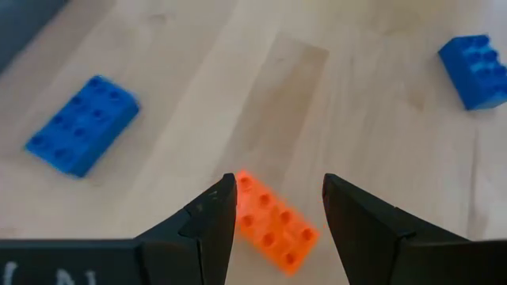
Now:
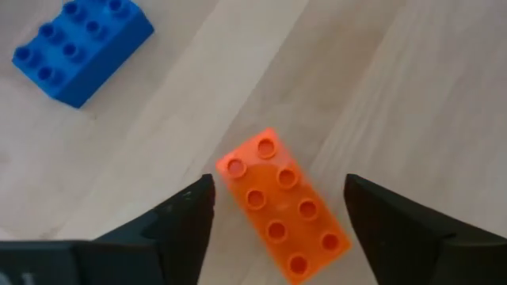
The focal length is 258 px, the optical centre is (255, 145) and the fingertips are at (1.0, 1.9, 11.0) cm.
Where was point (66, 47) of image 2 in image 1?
[75, 131]
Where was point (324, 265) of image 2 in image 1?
[306, 253]
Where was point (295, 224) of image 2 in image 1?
[279, 230]
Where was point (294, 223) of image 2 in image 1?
[279, 230]
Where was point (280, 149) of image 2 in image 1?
[256, 182]
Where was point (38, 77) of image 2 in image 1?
[52, 157]
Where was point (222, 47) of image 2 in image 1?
[197, 116]
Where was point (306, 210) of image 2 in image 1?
[286, 218]
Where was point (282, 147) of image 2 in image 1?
[257, 181]
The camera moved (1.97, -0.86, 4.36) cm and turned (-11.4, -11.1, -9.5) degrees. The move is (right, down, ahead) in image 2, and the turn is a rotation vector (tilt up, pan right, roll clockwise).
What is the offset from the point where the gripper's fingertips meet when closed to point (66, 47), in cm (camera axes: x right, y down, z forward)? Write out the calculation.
Same point in image 1: (75, 131)
Lens distortion: small
Without the rotation = (75, 131) rotated by (11.4, 11.1, 9.5) degrees = (144, 59)
Shift in x = 144 - 66 = 78 px
Pixels from centre = 144 - 255 = -111 px
Depth = (focal length * move right - pixels from centre * move ahead) / shift = (258 * 1.97 - (-111) * 4.36) / 78 = (508.26 - (-483.96)) / 78 = 992.22 / 78 = 12.7 cm
Right of the camera: about -9.5 cm
Down from the camera: about -4.9 cm
Offset = (right, down, depth) - fingertips = (-9.5, -4.9, 12.7) - (1.0, 1.9, 11.0) = (-10.5, -6.8, 1.7) cm
Between the fingers? no
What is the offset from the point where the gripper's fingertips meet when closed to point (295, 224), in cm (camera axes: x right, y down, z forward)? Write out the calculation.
Same point in image 1: (279, 230)
Lens distortion: small
Without the rotation = (279, 230) rotated by (11.4, 11.1, 9.5) degrees = (318, 185)
Shift in y = 185 - 224 = -39 px
Pixels from centre = 185 - 145 = 40 px
Depth = (focal length * move down - pixels from centre * move ahead) / shift = (258 * (-0.86) - 40 * 4.36) / (-39) = (-221.88 - 174.4) / (-39) = -396.28 / (-39) = 10.2 cm
Right of the camera = (x - centre x) * depth / focal length = (295 - 255) * 10.2 / 258 = 1.6 cm
Down from the camera = (y - centre y) * depth / focal length = (224 - 145) * 10.2 / 258 = 3.1 cm
Offset = (right, down, depth) - fingertips = (1.6, 3.1, 10.2) - (1.0, 1.9, 11.0) = (0.6, 1.2, -0.8) cm
Between the fingers? yes
